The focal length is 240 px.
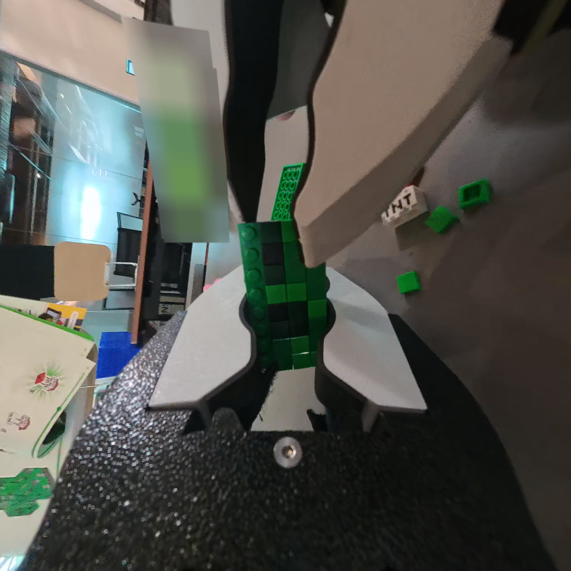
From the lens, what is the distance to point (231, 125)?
6.5cm

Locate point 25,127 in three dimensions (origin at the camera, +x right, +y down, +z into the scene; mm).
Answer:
(-2957, -1794, 2724)

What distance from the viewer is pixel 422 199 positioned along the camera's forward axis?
0.098 meters

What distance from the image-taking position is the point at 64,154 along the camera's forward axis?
2.898 m

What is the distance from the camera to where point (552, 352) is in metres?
0.066

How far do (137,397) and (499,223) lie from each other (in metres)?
0.121

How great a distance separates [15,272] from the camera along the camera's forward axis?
113.6 centimetres

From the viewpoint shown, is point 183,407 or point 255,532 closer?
point 255,532

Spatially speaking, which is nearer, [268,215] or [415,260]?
[415,260]

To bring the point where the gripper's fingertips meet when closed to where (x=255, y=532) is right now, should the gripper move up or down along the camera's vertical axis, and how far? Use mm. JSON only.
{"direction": "down", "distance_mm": 50}

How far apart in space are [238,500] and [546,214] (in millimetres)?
106

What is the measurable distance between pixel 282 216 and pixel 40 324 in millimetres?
365

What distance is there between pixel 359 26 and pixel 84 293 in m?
1.765

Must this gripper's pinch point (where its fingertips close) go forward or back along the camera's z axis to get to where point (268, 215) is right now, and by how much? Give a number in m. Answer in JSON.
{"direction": "forward", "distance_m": 0.087}

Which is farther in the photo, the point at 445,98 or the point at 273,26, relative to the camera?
the point at 273,26

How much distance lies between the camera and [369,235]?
0.124 metres

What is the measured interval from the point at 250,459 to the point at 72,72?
454.8cm

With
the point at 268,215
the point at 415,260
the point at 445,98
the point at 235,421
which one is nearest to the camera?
the point at 445,98

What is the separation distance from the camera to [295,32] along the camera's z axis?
7.1cm

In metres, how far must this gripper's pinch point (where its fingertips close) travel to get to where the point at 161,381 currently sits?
0.092

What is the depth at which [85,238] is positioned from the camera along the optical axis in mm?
3045

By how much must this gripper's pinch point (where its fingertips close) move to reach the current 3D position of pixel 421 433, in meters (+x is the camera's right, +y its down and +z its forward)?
(0.032, 0.044, -0.087)

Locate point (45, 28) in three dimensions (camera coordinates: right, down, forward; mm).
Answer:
(-2707, -2905, 2707)

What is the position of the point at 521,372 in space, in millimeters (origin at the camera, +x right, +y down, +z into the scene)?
(70, 26, 71)

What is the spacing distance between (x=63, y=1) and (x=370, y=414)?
195.72 inches

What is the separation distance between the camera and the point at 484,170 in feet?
0.274

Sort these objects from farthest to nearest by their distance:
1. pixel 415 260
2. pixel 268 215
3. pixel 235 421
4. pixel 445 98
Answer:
pixel 268 215 > pixel 415 260 > pixel 235 421 > pixel 445 98
